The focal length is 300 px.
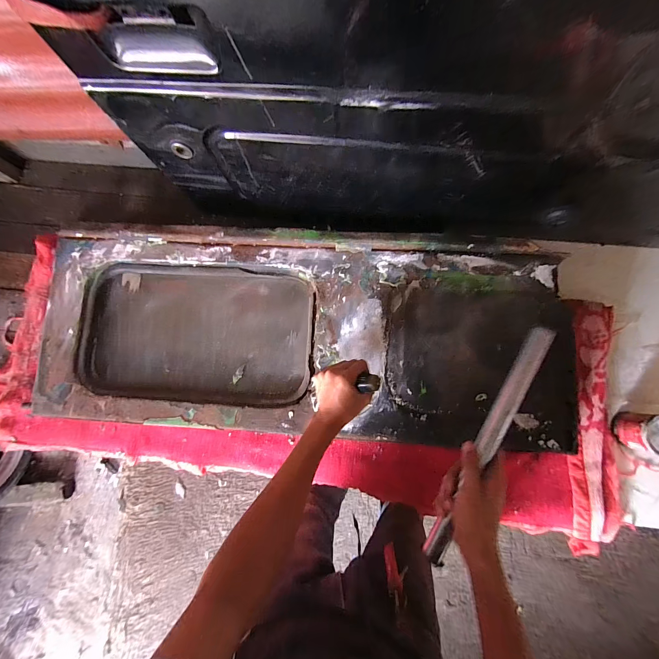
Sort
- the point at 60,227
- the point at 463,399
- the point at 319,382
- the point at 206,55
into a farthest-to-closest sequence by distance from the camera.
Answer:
the point at 60,227 → the point at 463,399 → the point at 319,382 → the point at 206,55

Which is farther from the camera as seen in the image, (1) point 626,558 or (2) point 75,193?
(1) point 626,558

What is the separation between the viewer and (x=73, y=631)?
1228mm

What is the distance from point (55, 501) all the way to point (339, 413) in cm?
157.5

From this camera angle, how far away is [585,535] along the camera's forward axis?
1.766 ft

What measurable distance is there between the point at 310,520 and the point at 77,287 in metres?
0.732

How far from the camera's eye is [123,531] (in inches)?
46.81

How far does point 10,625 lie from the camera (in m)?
1.227

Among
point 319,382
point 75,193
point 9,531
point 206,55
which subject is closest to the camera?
point 206,55

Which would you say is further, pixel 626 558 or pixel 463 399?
pixel 626 558

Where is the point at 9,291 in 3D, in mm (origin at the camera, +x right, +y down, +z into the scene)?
(-728, -86, 673)

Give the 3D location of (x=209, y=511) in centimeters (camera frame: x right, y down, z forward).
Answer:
(-48.4, 73.5, 119.4)

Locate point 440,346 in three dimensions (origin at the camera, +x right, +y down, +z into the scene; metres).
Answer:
(0.205, 0.031, 0.547)

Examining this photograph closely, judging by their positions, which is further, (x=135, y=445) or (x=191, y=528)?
(x=191, y=528)

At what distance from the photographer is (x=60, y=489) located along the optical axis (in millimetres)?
1263

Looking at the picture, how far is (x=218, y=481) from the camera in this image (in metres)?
1.210

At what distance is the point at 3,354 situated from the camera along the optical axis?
0.657 meters

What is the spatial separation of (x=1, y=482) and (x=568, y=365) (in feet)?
6.492

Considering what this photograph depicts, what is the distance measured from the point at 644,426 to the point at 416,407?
399 mm

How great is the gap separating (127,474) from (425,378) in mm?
1310

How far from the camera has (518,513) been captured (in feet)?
1.825

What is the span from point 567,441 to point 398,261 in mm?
427

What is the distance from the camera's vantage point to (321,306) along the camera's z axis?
0.564 m
